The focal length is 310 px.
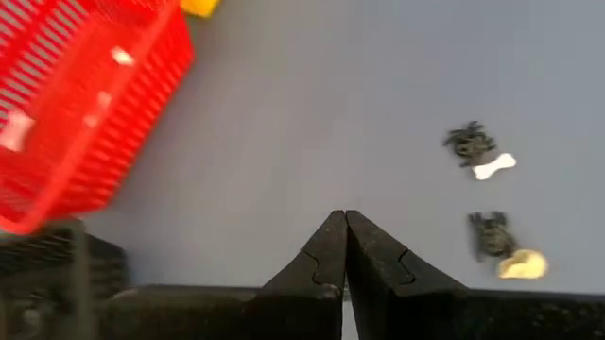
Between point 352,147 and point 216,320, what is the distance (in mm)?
175

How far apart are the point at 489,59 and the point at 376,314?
0.704 feet

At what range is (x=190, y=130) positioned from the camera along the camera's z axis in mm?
210

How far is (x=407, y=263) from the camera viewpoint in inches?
2.61

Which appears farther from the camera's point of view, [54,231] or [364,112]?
[364,112]

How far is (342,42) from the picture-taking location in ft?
0.715

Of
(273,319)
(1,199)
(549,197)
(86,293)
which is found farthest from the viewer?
(549,197)

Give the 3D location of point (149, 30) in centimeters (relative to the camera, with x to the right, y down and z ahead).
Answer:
(-8.4, -7.7, 16.4)

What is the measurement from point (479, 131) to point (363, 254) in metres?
0.169

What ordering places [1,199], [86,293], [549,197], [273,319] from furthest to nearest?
[549,197] → [1,199] → [86,293] → [273,319]

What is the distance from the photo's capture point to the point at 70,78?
8.58 inches

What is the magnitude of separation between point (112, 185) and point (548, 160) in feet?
0.926

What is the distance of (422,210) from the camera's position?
0.635 feet

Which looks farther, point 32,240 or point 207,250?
point 207,250

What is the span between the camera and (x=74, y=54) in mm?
222

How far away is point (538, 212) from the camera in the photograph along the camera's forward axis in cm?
19.0

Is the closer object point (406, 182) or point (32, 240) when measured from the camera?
point (32, 240)

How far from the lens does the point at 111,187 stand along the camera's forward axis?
0.195 metres

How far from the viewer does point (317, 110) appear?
209 millimetres

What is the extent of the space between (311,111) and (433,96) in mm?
84

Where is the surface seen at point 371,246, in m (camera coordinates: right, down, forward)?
(0.017, 0.018, 0.076)

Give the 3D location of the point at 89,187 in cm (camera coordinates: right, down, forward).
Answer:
(-12.3, 0.8, 17.3)

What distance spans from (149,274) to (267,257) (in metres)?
0.075
